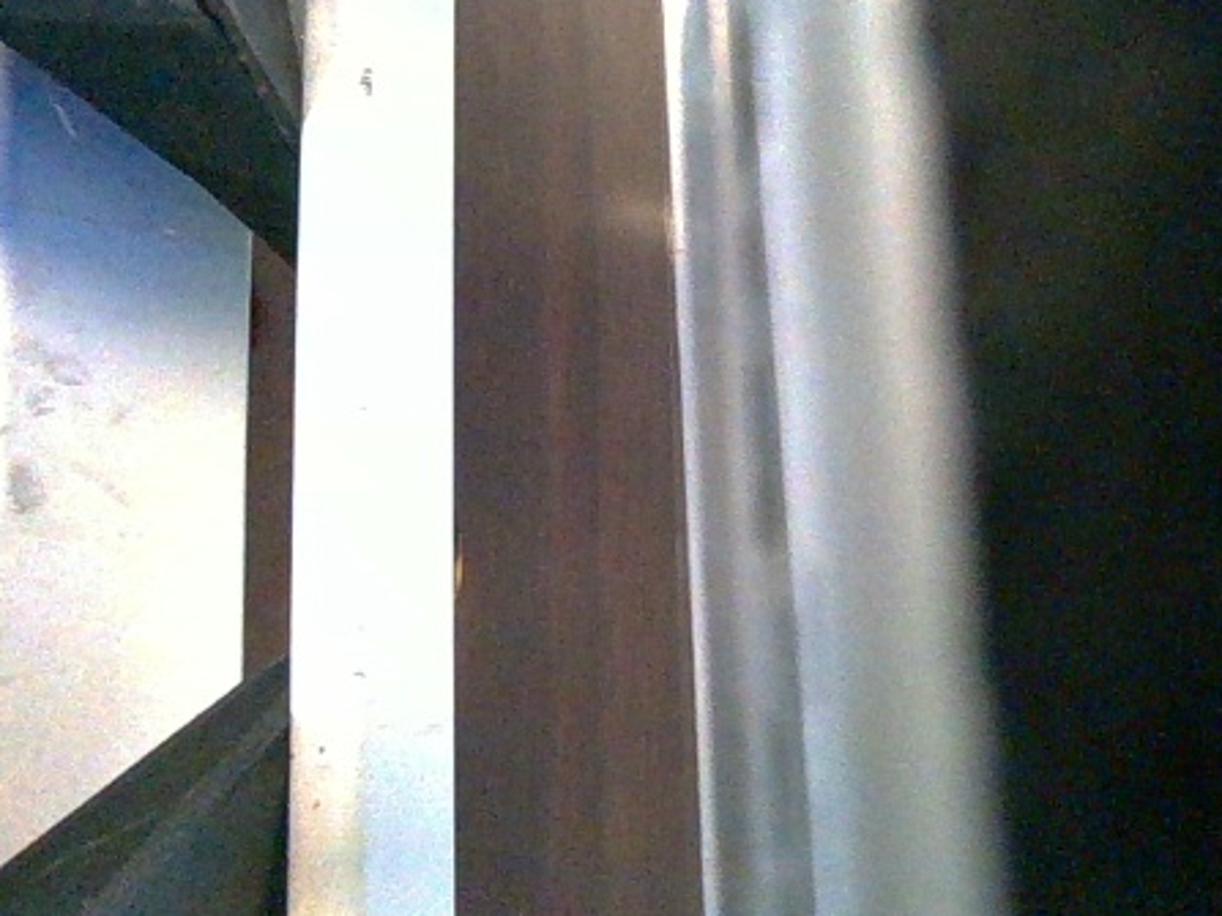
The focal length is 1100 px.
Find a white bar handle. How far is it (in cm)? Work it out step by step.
Position in the image: (375, 570)
Edges: (296, 401), (452, 401)
Span in pixels = 452 - 296 = 156 px
Physical span ≈ 1.2 cm
Distance from the camera = focal length · physical span / span in pixels = 1100 · 1.2 / 156 = 8.5 cm
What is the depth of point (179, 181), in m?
0.103
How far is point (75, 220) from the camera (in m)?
0.095
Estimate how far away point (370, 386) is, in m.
0.084
